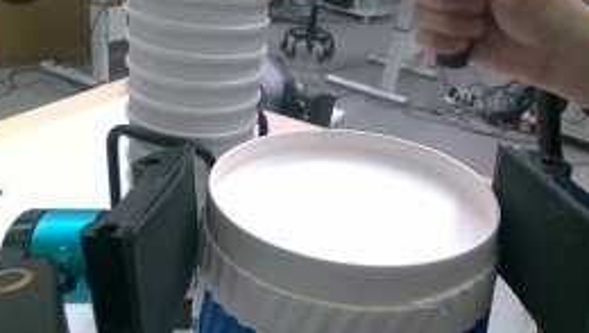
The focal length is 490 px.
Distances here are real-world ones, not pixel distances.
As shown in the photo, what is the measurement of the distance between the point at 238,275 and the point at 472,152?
2474 mm

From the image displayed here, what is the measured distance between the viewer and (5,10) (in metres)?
2.30

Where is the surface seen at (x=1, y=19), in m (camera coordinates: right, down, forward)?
(-1.364, -0.685, 2.303)

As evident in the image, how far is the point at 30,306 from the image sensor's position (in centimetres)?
6.1

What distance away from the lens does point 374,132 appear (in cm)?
242.7

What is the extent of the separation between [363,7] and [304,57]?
1.55m

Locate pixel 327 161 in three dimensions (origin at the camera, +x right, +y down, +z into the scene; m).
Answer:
(0.008, -0.001, 0.113)

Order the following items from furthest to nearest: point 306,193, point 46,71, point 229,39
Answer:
point 46,71 → point 229,39 → point 306,193

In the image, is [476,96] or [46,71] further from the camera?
[476,96]

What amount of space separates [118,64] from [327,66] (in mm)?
1355

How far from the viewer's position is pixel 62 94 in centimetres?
219.4

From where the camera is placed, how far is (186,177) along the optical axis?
0.09 meters

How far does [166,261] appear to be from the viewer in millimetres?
83

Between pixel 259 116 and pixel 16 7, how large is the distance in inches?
97.35

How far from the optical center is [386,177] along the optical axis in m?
0.11

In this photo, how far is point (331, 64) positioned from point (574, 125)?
58.57 inches

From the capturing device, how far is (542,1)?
11.55 inches

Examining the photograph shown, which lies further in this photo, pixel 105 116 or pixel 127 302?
pixel 105 116

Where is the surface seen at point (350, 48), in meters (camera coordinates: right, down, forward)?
(0.412, -0.871, 3.650)

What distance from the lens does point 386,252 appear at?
80mm

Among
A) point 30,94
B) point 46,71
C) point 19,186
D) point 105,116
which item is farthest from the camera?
point 46,71

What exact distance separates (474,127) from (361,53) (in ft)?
3.98

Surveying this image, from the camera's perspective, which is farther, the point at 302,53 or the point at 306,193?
the point at 302,53
